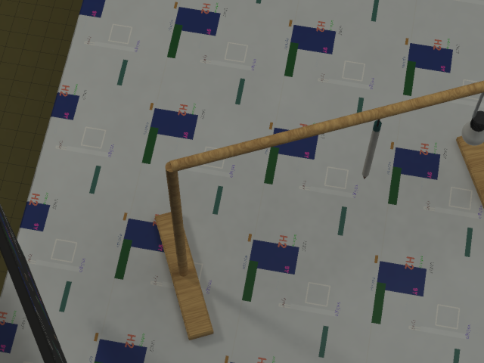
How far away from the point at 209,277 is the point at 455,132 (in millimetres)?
365

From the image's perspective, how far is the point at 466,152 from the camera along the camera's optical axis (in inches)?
56.75

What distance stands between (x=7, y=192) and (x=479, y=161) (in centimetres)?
99.0

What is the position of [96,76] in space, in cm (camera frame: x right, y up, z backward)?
(-18.8, 13.5, -149.6)

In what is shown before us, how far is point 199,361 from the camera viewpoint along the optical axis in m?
1.34

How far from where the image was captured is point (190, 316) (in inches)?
53.20

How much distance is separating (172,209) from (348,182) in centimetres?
32.1

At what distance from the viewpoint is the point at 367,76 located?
1.50 meters

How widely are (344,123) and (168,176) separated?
17.8cm

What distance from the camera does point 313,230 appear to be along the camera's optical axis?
1410mm

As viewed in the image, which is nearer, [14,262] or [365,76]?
[14,262]

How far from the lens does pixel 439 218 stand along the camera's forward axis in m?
1.42

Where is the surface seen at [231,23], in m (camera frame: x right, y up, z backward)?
(-0.014, 0.209, -1.530)

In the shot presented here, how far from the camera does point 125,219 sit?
141.4 centimetres

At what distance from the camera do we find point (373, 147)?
1197 millimetres

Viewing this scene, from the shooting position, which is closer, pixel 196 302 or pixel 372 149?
pixel 372 149
